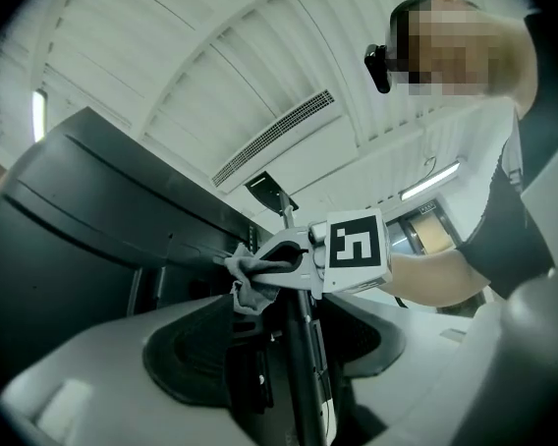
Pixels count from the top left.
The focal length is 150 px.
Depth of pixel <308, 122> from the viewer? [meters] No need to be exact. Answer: I'd estimate 1.07 meters.
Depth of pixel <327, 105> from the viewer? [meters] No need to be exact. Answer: I'd estimate 0.95 meters.
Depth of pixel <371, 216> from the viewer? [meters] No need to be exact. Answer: I'd estimate 0.14 meters.
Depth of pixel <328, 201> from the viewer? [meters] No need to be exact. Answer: I'd estimate 2.51 meters.
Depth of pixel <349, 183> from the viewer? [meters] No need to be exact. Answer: I'd estimate 2.17 meters.
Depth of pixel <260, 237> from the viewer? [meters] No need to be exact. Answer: I'd estimate 0.52 meters.
